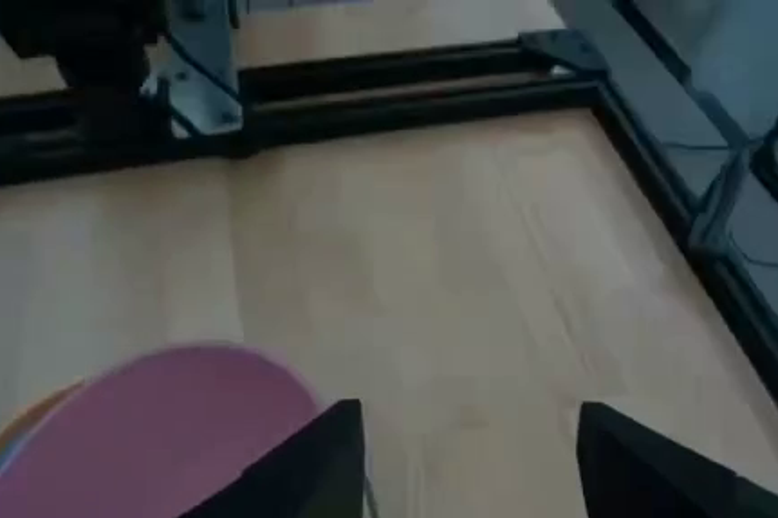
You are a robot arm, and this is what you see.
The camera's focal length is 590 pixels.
**Question:** How far ahead, along the approach direction, is the pink bowl at (159, 453) from the gripper fingers in inches?
**Answer:** 5.0 inches

**Question:** how much to move the arm left or right and up or down so it lines up with the pink bowl at (159, 453)
[inches]
**Answer:** 4.7 inches to the left, then 3.5 inches down

